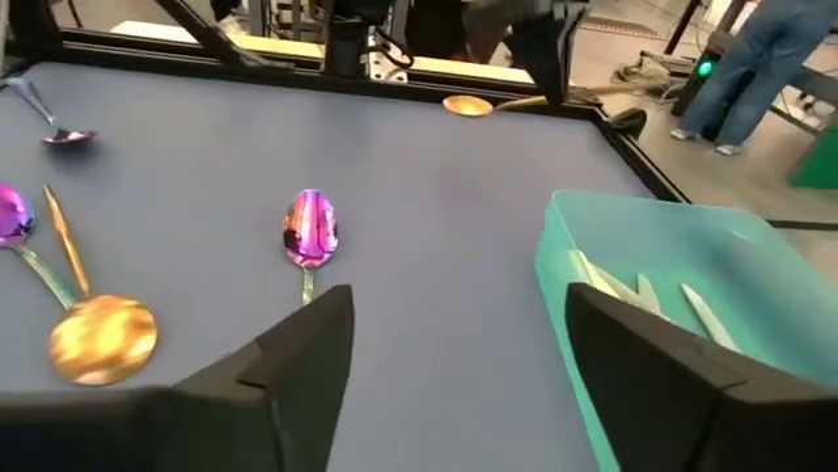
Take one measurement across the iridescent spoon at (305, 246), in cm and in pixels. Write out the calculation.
True size ≈ 3.8 cm
Edge pixels: (285, 248), (336, 243)
Size in the image = sqrt((336 - 285)^2 + (248 - 243)^2) = 51 px
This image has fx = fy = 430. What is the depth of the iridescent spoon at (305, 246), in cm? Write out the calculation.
Depth = focal length * true size / size in the image = 430 * 3.8 / 51 = 32.0 cm
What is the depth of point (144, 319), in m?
0.257
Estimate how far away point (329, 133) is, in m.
0.485
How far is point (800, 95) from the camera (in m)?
2.864
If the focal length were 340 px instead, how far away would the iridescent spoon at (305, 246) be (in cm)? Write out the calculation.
Depth = focal length * true size / size in the image = 340 * 3.8 / 51 = 25.3 cm
